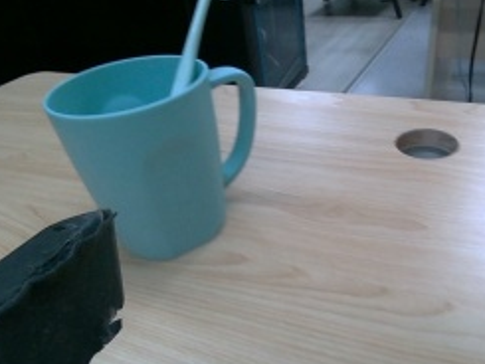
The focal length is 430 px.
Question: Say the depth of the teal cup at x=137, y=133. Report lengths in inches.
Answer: 7.9

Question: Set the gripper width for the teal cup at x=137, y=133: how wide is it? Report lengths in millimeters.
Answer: 113

